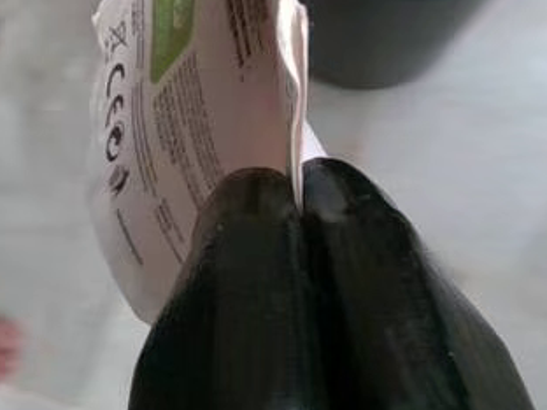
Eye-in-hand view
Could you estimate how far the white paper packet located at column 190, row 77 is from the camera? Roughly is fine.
Roughly 141 millimeters
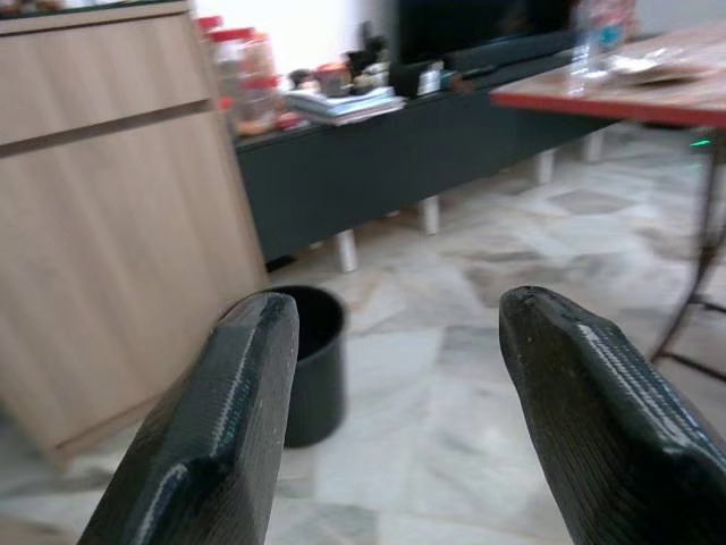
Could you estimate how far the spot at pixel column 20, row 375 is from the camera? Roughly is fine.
Roughly 965 millimeters
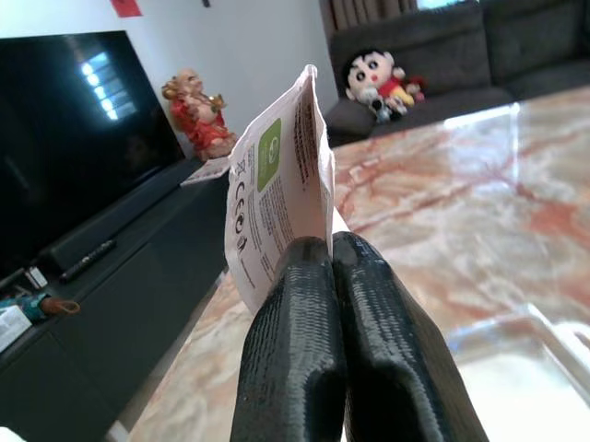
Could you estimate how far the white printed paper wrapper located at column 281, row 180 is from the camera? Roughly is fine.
Roughly 135 millimeters
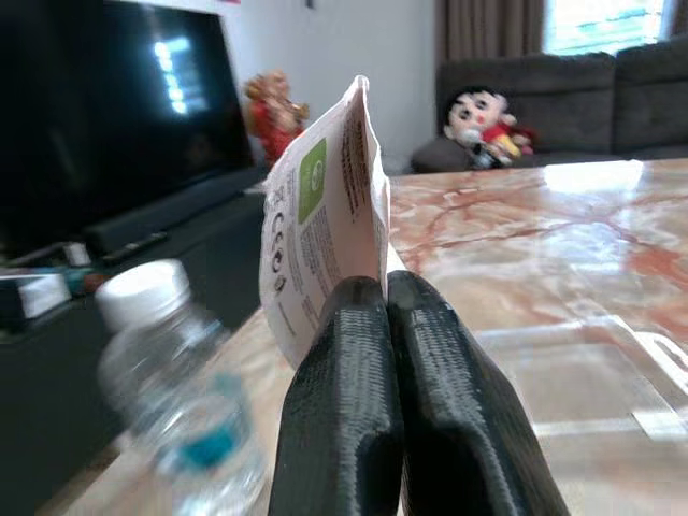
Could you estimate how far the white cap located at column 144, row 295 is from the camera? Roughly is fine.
Roughly 185 millimeters
